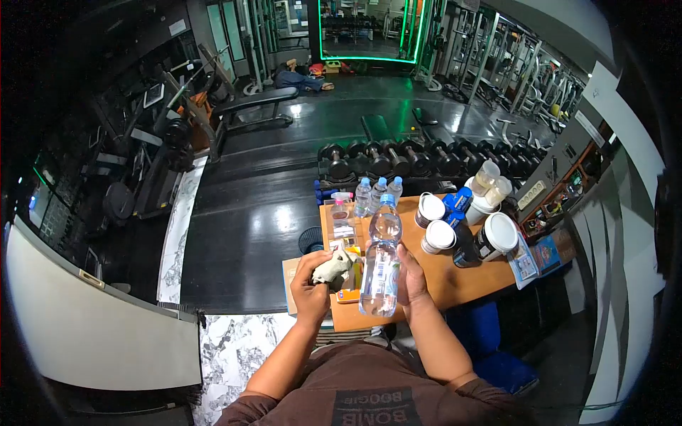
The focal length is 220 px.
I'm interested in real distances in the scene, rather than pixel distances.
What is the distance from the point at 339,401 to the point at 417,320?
23.3cm

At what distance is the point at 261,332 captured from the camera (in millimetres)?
1421

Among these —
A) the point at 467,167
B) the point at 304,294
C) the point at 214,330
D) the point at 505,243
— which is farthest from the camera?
the point at 214,330

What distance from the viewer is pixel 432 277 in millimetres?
906

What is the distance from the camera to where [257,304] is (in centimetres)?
152.1

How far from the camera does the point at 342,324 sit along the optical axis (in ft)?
2.648

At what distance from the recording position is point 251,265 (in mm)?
1753

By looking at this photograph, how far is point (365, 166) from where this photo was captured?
1.095 metres

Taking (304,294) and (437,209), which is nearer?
(304,294)

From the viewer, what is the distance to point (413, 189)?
73.55 inches

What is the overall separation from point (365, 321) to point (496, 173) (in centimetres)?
83.9

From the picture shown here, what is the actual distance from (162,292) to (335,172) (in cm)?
195.4

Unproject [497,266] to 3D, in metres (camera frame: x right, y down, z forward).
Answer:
(0.827, 0.225, 0.906)

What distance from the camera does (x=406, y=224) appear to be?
107.9 centimetres

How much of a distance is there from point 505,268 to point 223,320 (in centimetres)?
196.2

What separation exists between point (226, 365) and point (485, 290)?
181.8 cm

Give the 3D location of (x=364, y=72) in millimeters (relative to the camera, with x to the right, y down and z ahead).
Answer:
(466, -2759, 3256)

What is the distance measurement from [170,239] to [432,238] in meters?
2.407

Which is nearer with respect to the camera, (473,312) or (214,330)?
(473,312)

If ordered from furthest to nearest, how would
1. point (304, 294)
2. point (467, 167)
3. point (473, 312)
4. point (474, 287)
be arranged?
point (467, 167) > point (473, 312) > point (474, 287) > point (304, 294)

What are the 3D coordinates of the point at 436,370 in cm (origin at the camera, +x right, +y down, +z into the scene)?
(20.7, 31.3, 35.3)

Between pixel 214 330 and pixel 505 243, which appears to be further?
pixel 214 330

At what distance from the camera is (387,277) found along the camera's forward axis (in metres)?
0.362
